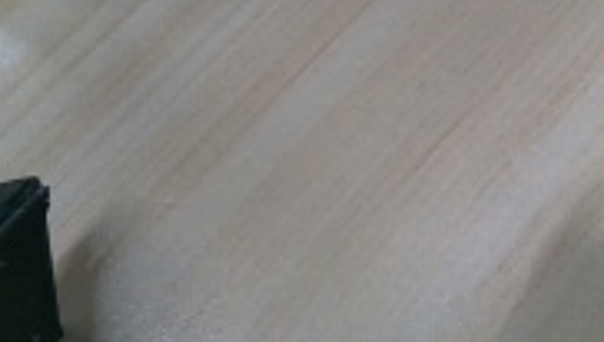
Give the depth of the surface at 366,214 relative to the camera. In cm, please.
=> 11.1 centimetres
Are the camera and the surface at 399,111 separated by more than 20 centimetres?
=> no
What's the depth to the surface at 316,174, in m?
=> 0.113 metres
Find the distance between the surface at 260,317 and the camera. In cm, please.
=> 10.3 centimetres
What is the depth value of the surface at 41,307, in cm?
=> 8.3 centimetres
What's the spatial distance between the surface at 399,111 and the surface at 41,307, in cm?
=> 6.4 centimetres
